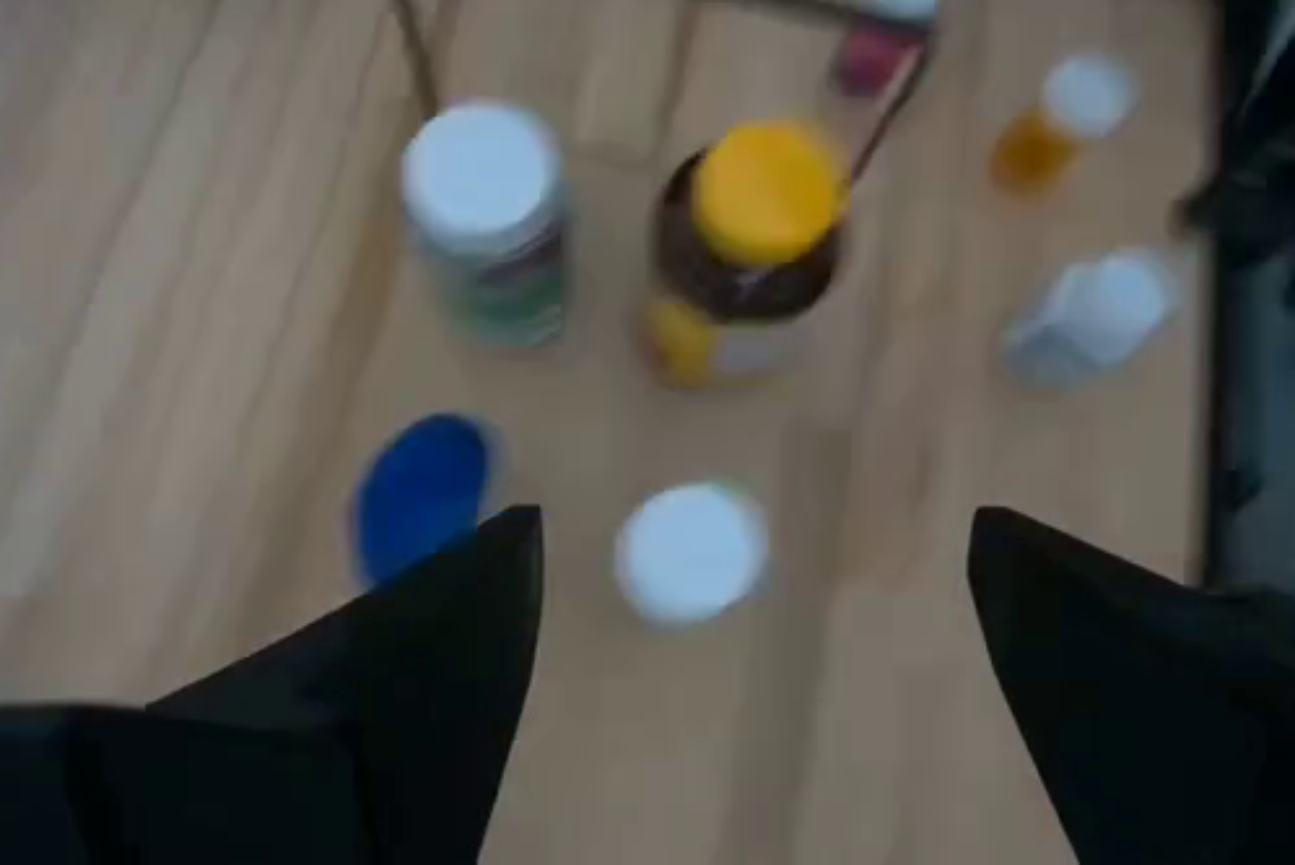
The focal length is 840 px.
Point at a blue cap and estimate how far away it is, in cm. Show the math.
Position in the image: (424, 500)
Opposite edges: (354, 529), (488, 451)
Apparent size = sqrt((488 - 354)**2 + (529 - 451)**2) = 155 px
Actual size ~ 5.1 cm
Distance = focal length * actual size / apparent size = 840 * 5.1 / 155 = 27.6 cm
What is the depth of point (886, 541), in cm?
43.3
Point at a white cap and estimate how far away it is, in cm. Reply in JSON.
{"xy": [691, 554], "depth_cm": 28.3}
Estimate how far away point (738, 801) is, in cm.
39.5
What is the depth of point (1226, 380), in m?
0.480
